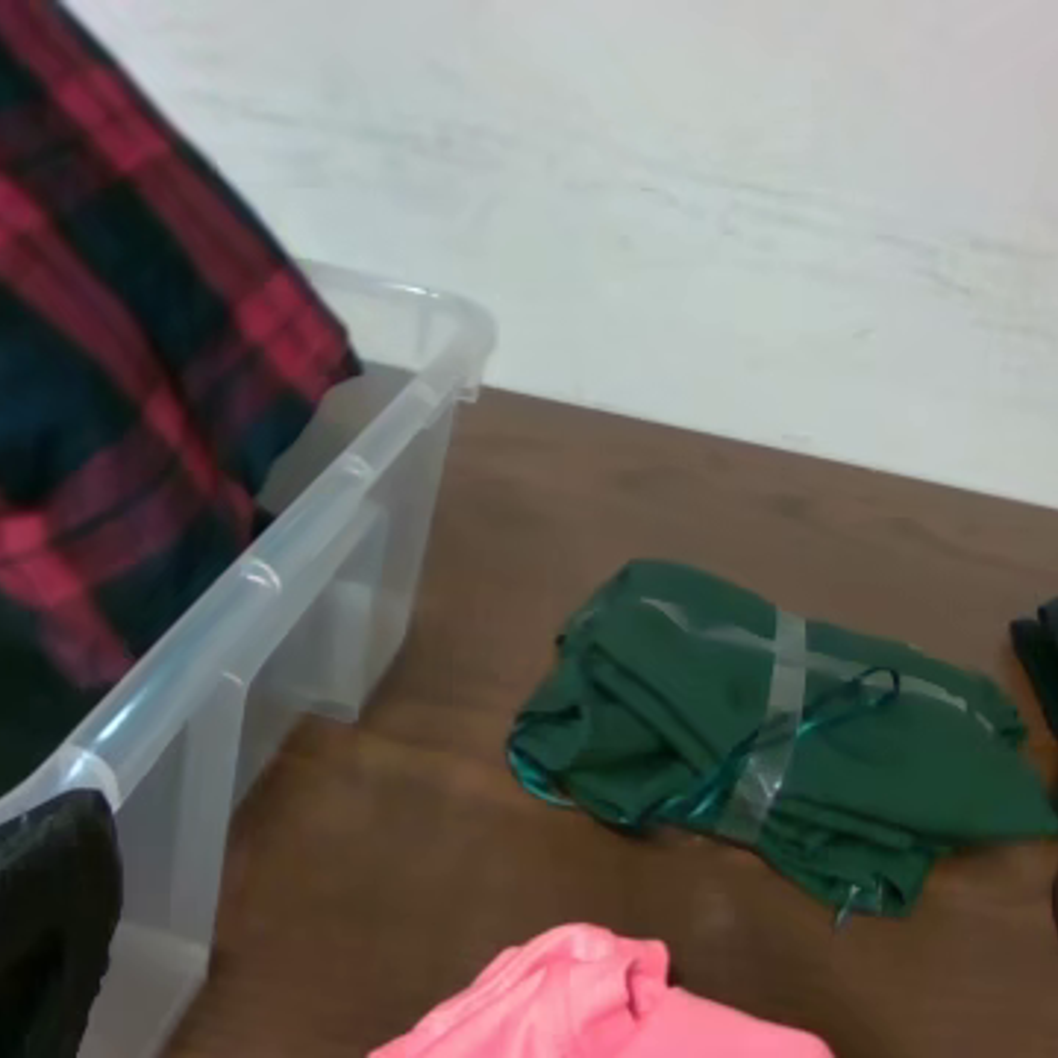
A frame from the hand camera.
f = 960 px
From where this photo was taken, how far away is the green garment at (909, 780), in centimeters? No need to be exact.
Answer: 31 cm, roughly.
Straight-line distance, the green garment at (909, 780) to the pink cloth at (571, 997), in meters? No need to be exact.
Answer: It comes to 0.14 m.
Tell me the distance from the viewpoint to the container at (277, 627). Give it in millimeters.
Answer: Roughly 198 mm from the viewpoint.
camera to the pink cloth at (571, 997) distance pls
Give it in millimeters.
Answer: Maybe 232 mm.
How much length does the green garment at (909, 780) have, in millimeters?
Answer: That's around 164 mm.
